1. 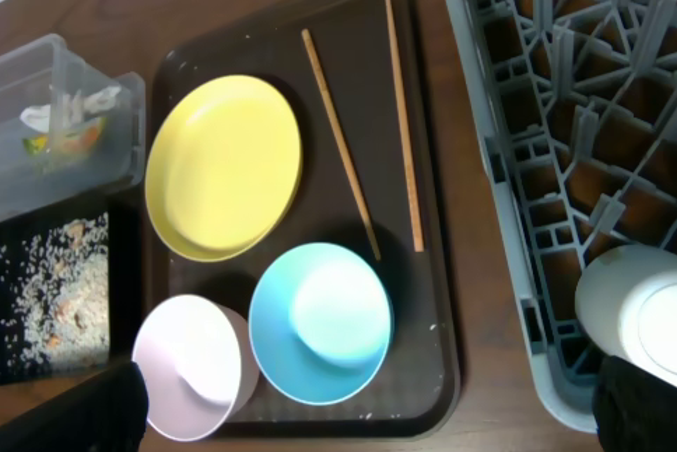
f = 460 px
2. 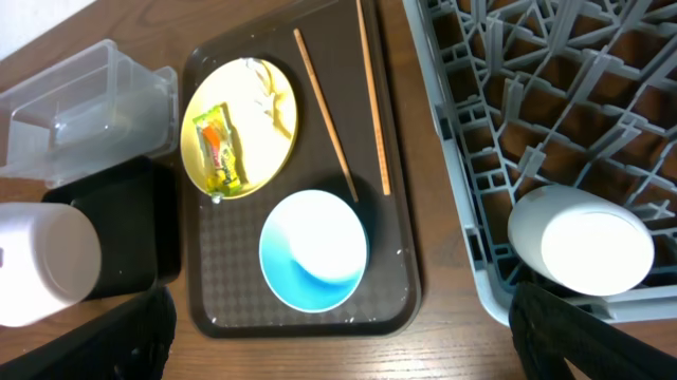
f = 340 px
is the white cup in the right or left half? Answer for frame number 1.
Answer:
Left.
